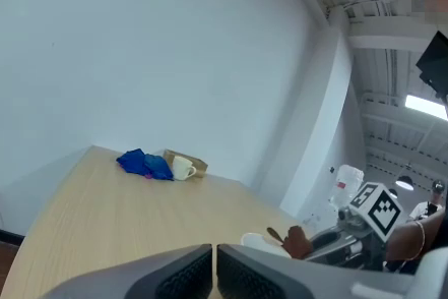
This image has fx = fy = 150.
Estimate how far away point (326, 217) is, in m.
1.154
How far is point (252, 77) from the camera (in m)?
0.875
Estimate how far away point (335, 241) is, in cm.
19.7
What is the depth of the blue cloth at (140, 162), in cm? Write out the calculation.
True span ≈ 20.9 cm
Edges: (118, 157), (170, 169)
Apparent span = √((170 - 118)² + (169 - 157)²) = 53 px
Distance = focal length × true span / apparent span = 150 × 20.9 / 53 = 59.2 cm
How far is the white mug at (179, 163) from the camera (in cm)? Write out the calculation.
True span ≈ 10.4 cm
Edges: (175, 156), (187, 177)
Apparent span = √((187 - 175)² + (177 - 156)²) = 24 px
Distance = focal length × true span / apparent span = 150 × 10.4 / 24 = 65.0 cm
